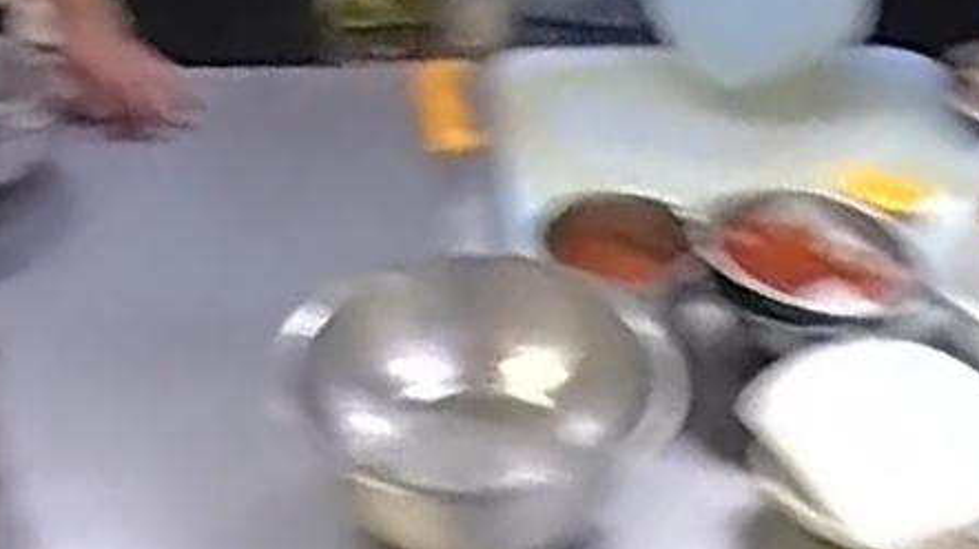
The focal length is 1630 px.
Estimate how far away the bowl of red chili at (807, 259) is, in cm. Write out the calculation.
Endpoints: (699, 257), (912, 259)
Physical size ≈ 15.1 cm
Size in pixels = √((912 - 699)² + (259 - 257)²) = 213 px
Depth = focal length × physical size / size in pixels = 1630 × 15.1 / 213 = 115.6 cm
